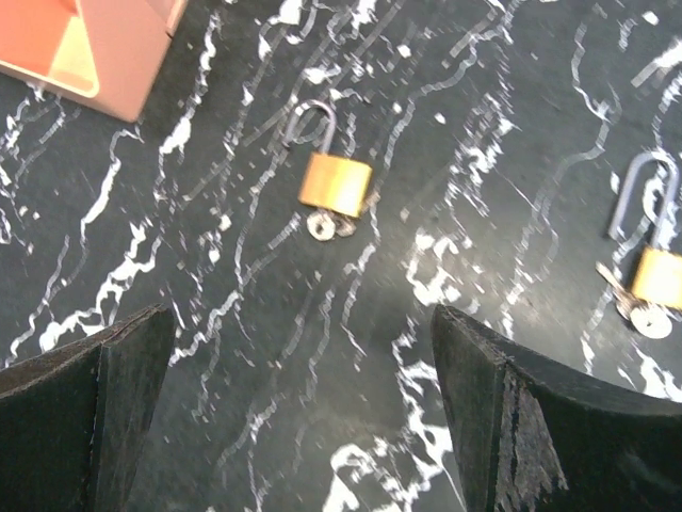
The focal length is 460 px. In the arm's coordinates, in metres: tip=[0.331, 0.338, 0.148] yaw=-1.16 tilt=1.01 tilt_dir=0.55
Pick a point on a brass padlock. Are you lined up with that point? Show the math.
Brass padlock: pixel (672, 276)
Going straight down, the gripper lands at: (357, 315)
Gap right in the picture ≈ 0.165 m
Gap up in the picture ≈ 0.018 m
Picture right, in the arm's axes = (cos(yaw), sin(yaw)) = (cos(-1.16), sin(-1.16)) = (0.399, -0.917)
Picture up, in the arm's axes = (-sin(yaw), cos(yaw)) = (0.917, 0.399)
Move = gap right × picture right + gap up × picture up = 0.165 × (0.399, -0.917) + 0.018 × (0.917, 0.399) = (0.082, -0.144) m
Goal = tip + move = (0.331, 0.338) + (0.082, -0.144) = (0.413, 0.194) m
Distance to move = √(0.082² + (-0.144)²) = 0.166 m
Lined up (within 0.02 m)? 0.166 ≥ 0.02, so no
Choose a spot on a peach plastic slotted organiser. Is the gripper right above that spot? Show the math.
Peach plastic slotted organiser: pixel (95, 61)
Going straight down, the gripper lands at: (357, 315)
Gap right in the picture ≈ -0.138 m
Gap up in the picture ≈ 0.145 m
Picture right, in the arm's axes = (cos(yaw), sin(yaw)) = (cos(-1.16), sin(-1.16)) = (0.399, -0.917)
Picture up, in the arm's axes = (-sin(yaw), cos(yaw)) = (0.917, 0.399)
Move = gap right × picture right + gap up × picture up = -0.138 × (0.399, -0.917) + 0.145 × (0.917, 0.399) = (0.078, 0.184) m
Goal = tip + move = (0.331, 0.338) + (0.078, 0.184) = (0.409, 0.522) m
Distance to move = √(0.078² + 0.184²) = 0.200 m
Lined up (within 0.02 m)? 0.200 ≥ 0.02, so no
